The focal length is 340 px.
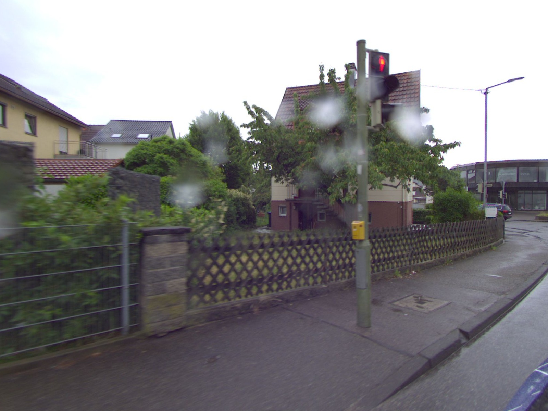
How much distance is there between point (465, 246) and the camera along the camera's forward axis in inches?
351

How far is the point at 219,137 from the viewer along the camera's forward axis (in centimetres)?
2606

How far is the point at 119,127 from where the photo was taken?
37221mm

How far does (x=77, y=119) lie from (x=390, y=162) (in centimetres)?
2641

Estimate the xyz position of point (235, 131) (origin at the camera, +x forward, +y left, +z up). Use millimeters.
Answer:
(27281, 3050, 5741)

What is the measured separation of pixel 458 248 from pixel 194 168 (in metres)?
11.4

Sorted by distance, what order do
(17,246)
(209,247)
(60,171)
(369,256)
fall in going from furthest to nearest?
1. (60,171)
2. (209,247)
3. (369,256)
4. (17,246)

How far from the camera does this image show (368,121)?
3860 mm

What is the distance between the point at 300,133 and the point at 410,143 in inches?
155

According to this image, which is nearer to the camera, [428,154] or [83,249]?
[83,249]

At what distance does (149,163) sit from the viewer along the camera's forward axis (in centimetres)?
1521

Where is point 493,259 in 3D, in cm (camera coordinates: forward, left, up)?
(863, -554, -131)

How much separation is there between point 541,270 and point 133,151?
48.6ft

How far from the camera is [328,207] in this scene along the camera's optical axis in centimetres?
1834

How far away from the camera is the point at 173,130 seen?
4128 cm

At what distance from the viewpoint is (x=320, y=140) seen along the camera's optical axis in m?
13.7

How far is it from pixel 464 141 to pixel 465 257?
14.3ft

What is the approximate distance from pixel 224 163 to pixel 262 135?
1243cm

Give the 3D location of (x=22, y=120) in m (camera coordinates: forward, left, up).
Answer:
(20.34, 15.10, 4.90)

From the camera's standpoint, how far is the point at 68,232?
337 cm

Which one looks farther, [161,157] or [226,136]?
[226,136]

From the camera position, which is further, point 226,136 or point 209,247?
point 226,136

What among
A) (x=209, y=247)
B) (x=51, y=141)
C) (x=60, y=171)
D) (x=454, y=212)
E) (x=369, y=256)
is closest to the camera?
(x=369, y=256)
